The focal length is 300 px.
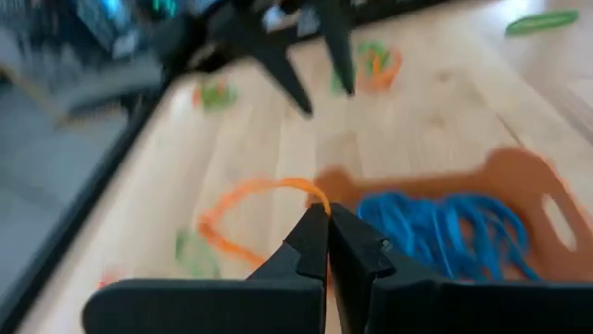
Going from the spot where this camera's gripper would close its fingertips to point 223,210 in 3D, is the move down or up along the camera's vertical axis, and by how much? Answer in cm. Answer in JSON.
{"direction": "down", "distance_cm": 2.4}

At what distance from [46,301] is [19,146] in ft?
11.865

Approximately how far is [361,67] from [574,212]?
0.332 metres

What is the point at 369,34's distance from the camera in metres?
0.503

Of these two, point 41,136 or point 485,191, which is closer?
point 485,191

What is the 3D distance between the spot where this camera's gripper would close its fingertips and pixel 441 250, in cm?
11.9

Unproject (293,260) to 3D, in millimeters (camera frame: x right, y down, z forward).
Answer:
(-1, 20, 65)

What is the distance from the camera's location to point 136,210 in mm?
363

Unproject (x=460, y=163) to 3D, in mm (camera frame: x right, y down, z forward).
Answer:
(147, -5, 273)

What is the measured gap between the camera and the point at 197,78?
59.1 centimetres

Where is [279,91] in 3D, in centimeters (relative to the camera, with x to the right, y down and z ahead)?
(-3.0, -12.0, 46.1)

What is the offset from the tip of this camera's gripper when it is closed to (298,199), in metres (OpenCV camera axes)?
(-0.010, 0.011, 0.190)

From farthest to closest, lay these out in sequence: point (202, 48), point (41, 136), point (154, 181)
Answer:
1. point (41, 136)
2. point (154, 181)
3. point (202, 48)

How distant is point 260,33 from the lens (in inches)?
7.44

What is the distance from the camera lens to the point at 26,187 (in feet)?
7.527

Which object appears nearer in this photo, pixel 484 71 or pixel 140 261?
pixel 140 261

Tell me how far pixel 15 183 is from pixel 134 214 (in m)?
2.912

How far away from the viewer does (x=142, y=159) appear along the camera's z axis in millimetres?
440

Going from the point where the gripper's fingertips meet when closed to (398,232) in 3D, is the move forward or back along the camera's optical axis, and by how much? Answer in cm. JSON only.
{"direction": "forward", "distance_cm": 9.3}

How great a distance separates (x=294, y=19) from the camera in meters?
0.603

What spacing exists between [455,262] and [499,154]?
0.080 m

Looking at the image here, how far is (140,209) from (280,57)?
275 mm

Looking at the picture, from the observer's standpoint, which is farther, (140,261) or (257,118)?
(257,118)

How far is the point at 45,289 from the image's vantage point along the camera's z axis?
31.6cm

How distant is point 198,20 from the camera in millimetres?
196

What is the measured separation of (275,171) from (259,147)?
5.4cm

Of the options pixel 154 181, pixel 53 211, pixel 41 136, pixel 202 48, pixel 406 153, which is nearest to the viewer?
pixel 202 48
